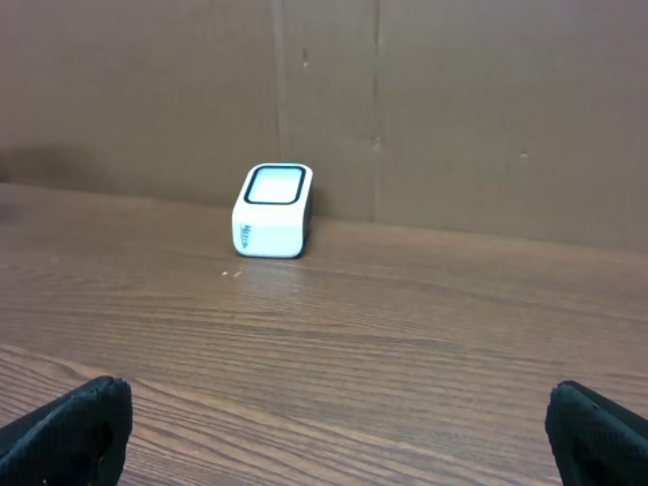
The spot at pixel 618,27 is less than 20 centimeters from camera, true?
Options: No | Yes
No
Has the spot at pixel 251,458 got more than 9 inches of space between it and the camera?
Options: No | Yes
Yes
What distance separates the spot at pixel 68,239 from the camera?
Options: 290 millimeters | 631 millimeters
631 millimeters
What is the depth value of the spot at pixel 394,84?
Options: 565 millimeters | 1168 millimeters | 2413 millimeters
565 millimeters
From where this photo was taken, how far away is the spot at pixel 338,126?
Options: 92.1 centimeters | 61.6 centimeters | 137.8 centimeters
61.6 centimeters
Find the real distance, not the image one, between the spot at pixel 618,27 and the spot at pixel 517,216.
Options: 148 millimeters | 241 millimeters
241 millimeters
